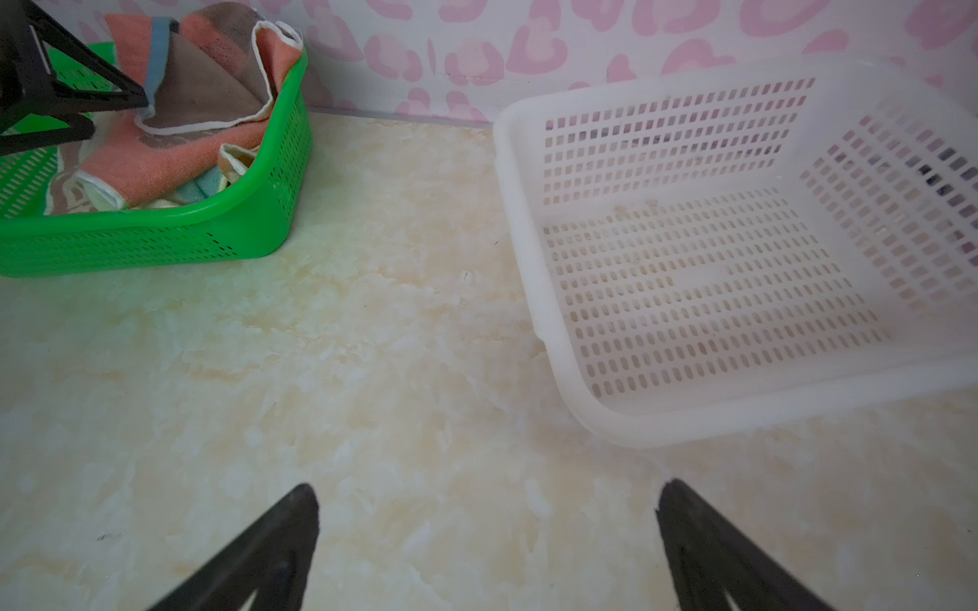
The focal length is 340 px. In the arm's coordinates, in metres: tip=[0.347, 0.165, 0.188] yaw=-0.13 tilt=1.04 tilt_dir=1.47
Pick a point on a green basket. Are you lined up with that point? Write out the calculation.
Green basket: pixel (236, 225)
Going straight down, the gripper lands at: (497, 523)
Gap right in the image ≈ -0.225 m
Gap up in the image ≈ 0.214 m
Image right, in the arm's axes = (cos(yaw), sin(yaw)) = (cos(-0.13), sin(-0.13)) = (0.992, -0.130)
Image up, in the arm's axes = (-sin(yaw), cos(yaw)) = (0.130, 0.992)
Move = gap right × image right + gap up × image up = -0.225 × (0.992, -0.130) + 0.214 × (0.130, 0.992) = (-0.195, 0.242) m
Target = tip + move = (0.347, 0.165) + (-0.195, 0.242) = (0.152, 0.407) m
Distance to move = √((-0.195)² + 0.242²) = 0.311 m
Lined up (within 0.02 m)? 0.311 ≥ 0.02, so no
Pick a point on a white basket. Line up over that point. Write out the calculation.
White basket: pixel (741, 213)
Going straight down, the gripper lands at: (497, 523)
Gap right in the image ≈ 0.256 m
Gap up in the image ≈ 0.248 m
Image right, in the arm's axes = (cos(yaw), sin(yaw)) = (cos(-0.13), sin(-0.13)) = (0.992, -0.130)
Image up, in the arm's axes = (-sin(yaw), cos(yaw)) = (0.130, 0.992)
Move = gap right × image right + gap up × image up = 0.256 × (0.992, -0.130) + 0.248 × (0.130, 0.992) = (0.286, 0.213) m
Target = tip + move = (0.347, 0.165) + (0.286, 0.213) = (0.633, 0.378) m
Distance to move = √(0.286² + 0.213²) = 0.357 m
Lined up to begin with (within 0.02 m)? 0.357 ≥ 0.02, so no
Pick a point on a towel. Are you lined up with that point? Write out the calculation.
Towel: pixel (209, 66)
Going straight down, the gripper lands at: (497, 523)
Gap right in the image ≈ -0.264 m
Gap up in the image ≈ 0.354 m
Image right, in the arm's axes = (cos(yaw), sin(yaw)) = (cos(-0.13), sin(-0.13)) = (0.992, -0.130)
Image up, in the arm's axes = (-sin(yaw), cos(yaw)) = (0.130, 0.992)
Move = gap right × image right + gap up × image up = -0.264 × (0.992, -0.130) + 0.354 × (0.130, 0.992) = (-0.216, 0.385) m
Target = tip + move = (0.347, 0.165) + (-0.216, 0.385) = (0.131, 0.550) m
Distance to move = √((-0.216)² + 0.385²) = 0.441 m
Lined up (within 0.02 m)? 0.441 ≥ 0.02, so no
